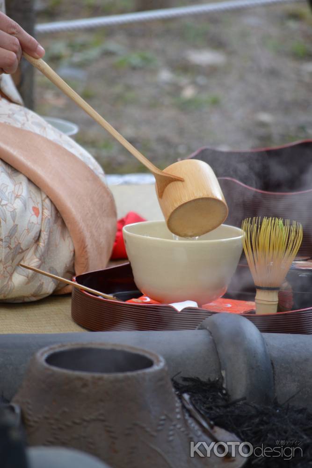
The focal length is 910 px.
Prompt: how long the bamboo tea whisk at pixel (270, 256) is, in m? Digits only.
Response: 0.100

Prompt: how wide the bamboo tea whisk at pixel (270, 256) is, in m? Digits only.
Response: 0.051

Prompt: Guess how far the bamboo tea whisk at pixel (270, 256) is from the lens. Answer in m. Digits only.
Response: 0.936

